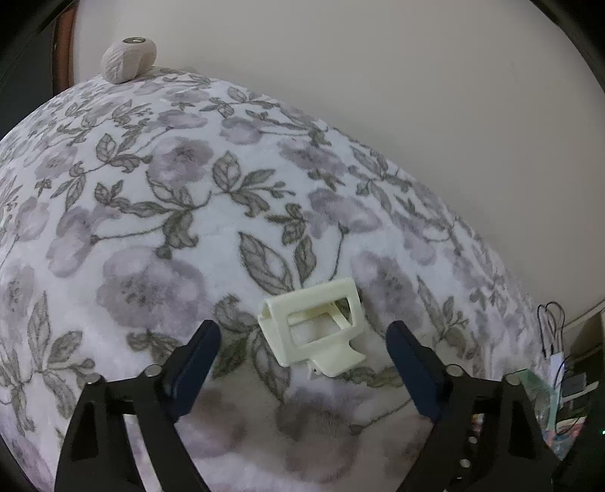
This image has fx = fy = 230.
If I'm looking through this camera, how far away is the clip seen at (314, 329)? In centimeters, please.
13.7cm from the camera.
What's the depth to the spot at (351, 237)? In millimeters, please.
Depth: 186mm.
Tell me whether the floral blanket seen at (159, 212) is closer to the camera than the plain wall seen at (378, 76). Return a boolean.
True
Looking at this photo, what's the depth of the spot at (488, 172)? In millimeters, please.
It's about 247mm away.
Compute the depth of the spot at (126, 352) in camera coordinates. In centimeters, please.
9.3cm.
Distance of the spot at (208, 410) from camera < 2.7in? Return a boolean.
False
